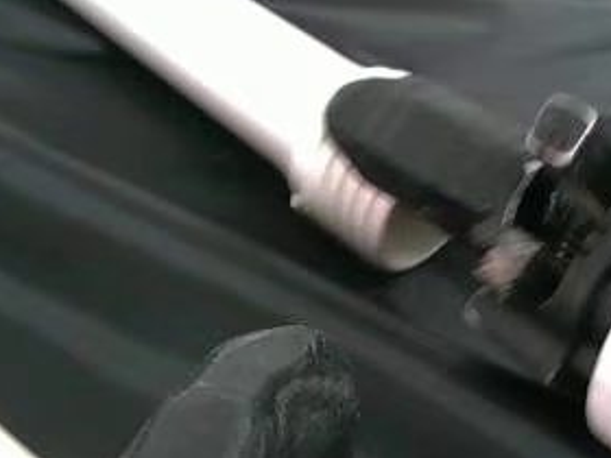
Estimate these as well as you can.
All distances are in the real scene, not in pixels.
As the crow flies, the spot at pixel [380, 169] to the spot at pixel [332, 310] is 4.0 centimetres.
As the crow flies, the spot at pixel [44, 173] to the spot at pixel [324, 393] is 19.5 centimetres.
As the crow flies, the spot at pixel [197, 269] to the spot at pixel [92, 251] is 2.7 centimetres.
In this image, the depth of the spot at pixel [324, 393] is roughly 9.2 centimetres.
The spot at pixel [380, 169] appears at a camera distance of 22.6 centimetres.
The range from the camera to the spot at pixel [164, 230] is 25.5 centimetres.
